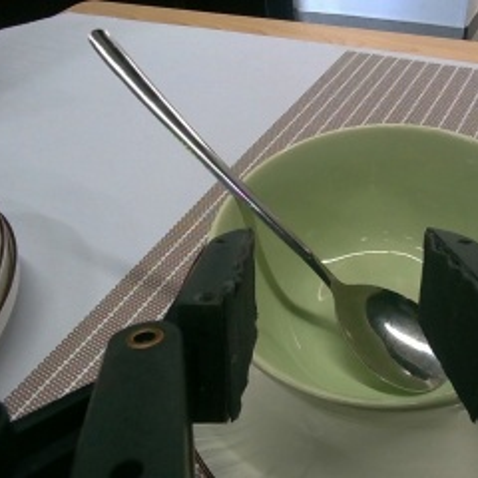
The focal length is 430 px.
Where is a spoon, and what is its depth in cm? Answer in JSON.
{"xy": [375, 313], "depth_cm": 15.7}
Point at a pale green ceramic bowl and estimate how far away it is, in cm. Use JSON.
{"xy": [371, 184], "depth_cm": 19.6}
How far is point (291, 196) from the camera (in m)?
0.188
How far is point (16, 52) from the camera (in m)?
0.487
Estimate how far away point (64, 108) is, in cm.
38.7
